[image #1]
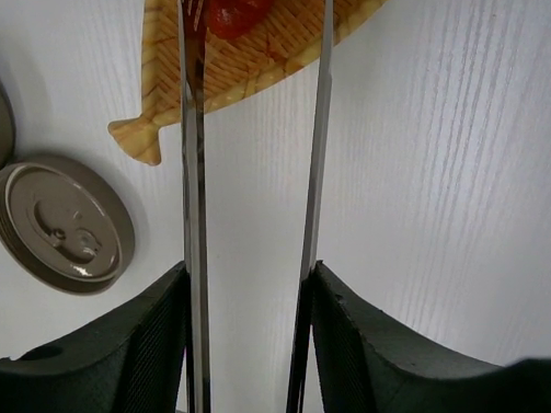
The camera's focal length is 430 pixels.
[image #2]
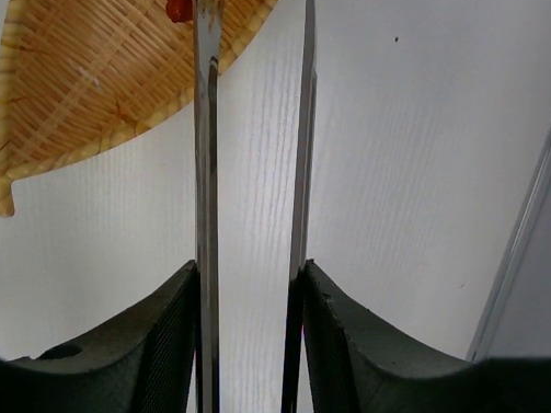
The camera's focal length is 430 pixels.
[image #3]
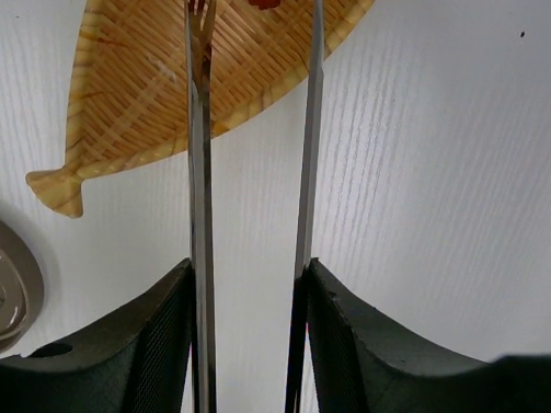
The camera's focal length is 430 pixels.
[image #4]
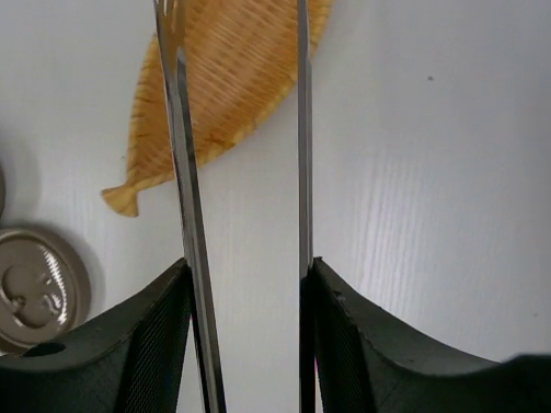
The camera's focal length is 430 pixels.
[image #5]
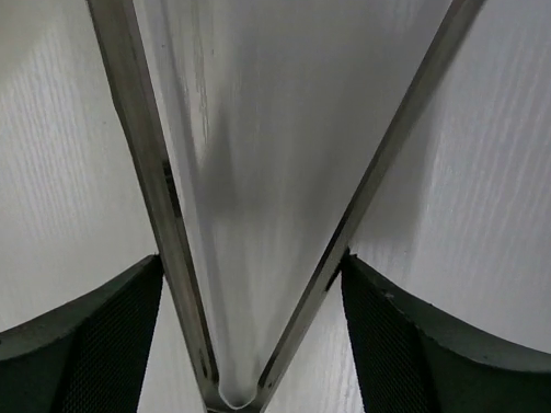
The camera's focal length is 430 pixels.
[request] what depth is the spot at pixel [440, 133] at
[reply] The distance between the lens and the spot at pixel [440, 133] is 0.133 metres.
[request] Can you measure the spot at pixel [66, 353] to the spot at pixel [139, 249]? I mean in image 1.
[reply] The spot at pixel [66, 353] and the spot at pixel [139, 249] are 0.264 metres apart.
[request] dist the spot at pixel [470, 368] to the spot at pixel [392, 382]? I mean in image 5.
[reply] The Euclidean distance from the spot at pixel [470, 368] to the spot at pixel [392, 382] measures 0.038 metres.
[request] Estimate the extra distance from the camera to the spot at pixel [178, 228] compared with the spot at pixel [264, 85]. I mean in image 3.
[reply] Along the depth axis, the spot at pixel [178, 228] lies beyond the spot at pixel [264, 85] by 0.062 metres.
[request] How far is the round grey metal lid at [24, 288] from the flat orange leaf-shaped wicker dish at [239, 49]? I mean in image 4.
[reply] The segment joining the round grey metal lid at [24, 288] and the flat orange leaf-shaped wicker dish at [239, 49] has a length of 0.278 metres.
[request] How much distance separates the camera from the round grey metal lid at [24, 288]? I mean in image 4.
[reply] The round grey metal lid at [24, 288] sits 0.371 metres from the camera.
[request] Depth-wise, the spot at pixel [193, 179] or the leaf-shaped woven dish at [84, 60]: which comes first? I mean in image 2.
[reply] Weighing the spot at pixel [193, 179] against the leaf-shaped woven dish at [84, 60] for camera distance, the nearer is the leaf-shaped woven dish at [84, 60].
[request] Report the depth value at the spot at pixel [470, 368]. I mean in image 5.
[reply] The distance between the lens and the spot at pixel [470, 368] is 0.062 metres.
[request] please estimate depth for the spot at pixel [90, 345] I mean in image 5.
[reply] Relative to the camera, the spot at pixel [90, 345] sits at a depth of 0.084 metres.
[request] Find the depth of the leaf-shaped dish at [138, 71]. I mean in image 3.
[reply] The photo places the leaf-shaped dish at [138, 71] at a depth of 0.217 metres.
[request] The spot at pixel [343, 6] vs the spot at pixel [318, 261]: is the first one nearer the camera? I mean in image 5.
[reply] yes
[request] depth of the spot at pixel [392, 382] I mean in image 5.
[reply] As far as I can tell, the spot at pixel [392, 382] is 0.097 metres from the camera.
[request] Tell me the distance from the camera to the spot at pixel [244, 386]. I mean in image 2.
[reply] The spot at pixel [244, 386] sits 0.353 metres from the camera.
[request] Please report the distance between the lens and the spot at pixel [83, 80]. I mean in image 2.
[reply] Relative to the camera, the spot at pixel [83, 80] sits at a depth of 0.236 metres.
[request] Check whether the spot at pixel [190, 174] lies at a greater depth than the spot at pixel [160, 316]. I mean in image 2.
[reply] yes
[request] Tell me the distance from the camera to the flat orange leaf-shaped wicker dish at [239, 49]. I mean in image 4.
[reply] The depth at the flat orange leaf-shaped wicker dish at [239, 49] is 0.320 metres.
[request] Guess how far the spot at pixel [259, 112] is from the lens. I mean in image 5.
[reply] The depth of the spot at pixel [259, 112] is 0.137 metres.
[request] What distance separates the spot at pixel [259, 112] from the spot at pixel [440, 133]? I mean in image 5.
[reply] The actual distance between the spot at pixel [259, 112] and the spot at pixel [440, 133] is close to 0.057 metres.
